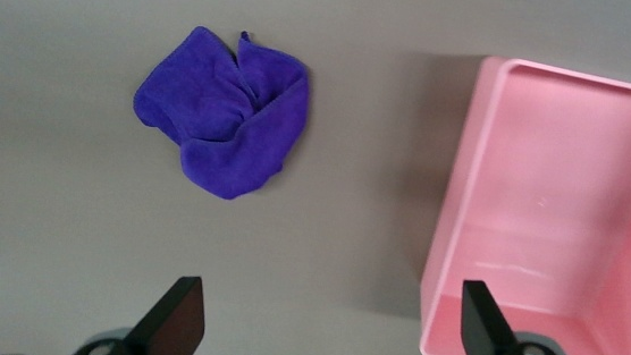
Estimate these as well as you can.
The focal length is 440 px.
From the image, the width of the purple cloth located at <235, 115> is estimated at 16.2 cm.
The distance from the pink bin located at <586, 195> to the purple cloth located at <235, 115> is 40.8 cm.
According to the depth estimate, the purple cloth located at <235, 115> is 46.0 cm from the camera.
